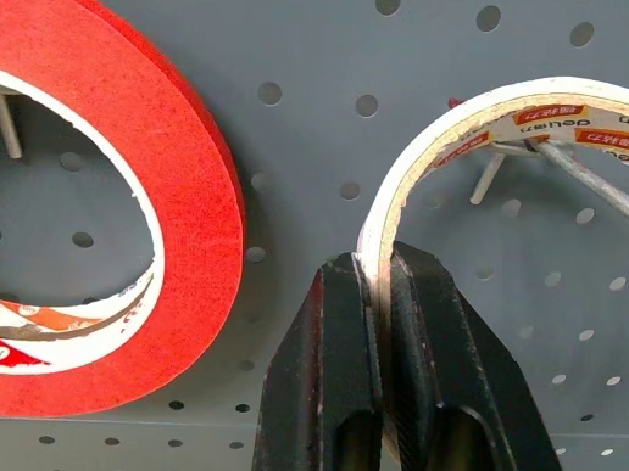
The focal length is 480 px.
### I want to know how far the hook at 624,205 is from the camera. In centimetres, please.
9.7 cm

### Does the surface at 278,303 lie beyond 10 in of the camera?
no

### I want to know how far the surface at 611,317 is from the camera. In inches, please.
6.7 in

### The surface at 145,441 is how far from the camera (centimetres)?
19.7 cm

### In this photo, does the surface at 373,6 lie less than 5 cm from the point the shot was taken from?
no

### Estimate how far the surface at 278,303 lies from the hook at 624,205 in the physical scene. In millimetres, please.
100 mm

